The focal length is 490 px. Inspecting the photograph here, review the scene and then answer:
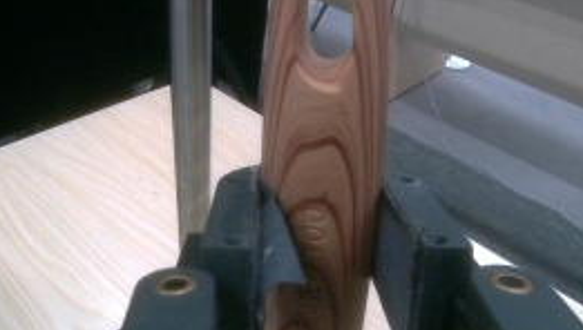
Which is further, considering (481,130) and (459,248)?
(481,130)

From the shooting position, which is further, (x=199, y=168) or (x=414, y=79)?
(x=414, y=79)

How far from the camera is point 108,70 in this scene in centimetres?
157.6

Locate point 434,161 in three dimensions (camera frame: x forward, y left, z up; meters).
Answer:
(1.719, -0.497, 0.011)

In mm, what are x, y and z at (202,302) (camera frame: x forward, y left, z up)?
(65, 12, -19)

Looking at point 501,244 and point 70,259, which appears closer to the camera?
point 70,259

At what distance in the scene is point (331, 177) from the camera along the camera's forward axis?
93 mm

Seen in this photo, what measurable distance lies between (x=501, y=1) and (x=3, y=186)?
1.437m

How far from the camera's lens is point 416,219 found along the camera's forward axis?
0.270 feet

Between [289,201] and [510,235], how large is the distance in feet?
5.083

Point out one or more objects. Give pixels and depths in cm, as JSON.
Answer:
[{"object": "pole", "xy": [190, 63], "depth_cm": 20.5}, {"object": "handle", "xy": [329, 183], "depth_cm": 9.3}]

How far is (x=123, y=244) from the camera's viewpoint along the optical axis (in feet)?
1.501

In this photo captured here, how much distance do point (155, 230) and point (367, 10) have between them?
0.428 meters

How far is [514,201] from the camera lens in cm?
160.8

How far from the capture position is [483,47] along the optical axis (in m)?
1.562

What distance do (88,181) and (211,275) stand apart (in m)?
0.491

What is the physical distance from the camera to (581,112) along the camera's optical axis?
212.7 centimetres

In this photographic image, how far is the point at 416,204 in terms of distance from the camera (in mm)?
88
